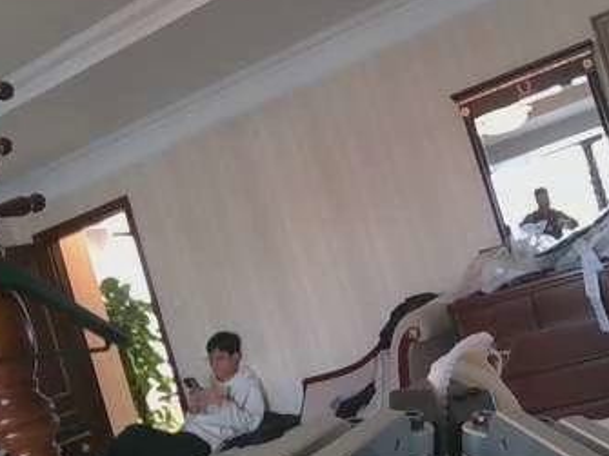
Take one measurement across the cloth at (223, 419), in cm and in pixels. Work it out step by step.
Actual span ≈ 45.9 cm
Edges: (203, 439), (260, 385)
Apparent span = sqrt((260 - 203)^2 + (439 - 385)^2) = 79 px
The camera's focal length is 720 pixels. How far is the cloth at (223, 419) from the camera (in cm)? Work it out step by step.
Distance = focal length * actual span / apparent span = 720 * 45.9 / 79 = 418.3 cm
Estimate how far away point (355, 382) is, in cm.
400.0
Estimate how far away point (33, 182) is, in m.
5.078
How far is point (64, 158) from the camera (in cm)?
487.0
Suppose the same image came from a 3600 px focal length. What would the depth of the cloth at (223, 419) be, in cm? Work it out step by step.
Distance = focal length * actual span / apparent span = 3600 * 45.9 / 79 = 2091.6 cm
